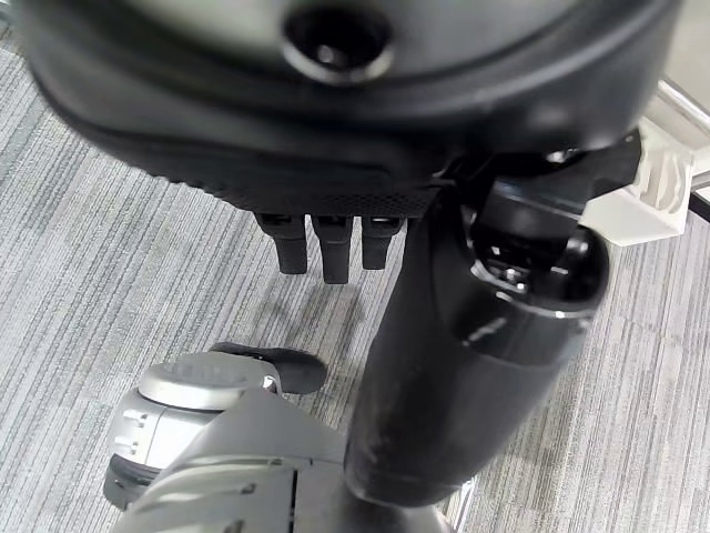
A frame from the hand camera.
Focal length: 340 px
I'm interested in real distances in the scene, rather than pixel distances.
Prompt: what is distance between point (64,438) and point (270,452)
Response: 53 centimetres

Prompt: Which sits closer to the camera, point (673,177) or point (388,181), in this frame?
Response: Point (388,181)

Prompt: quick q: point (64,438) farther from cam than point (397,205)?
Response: Yes

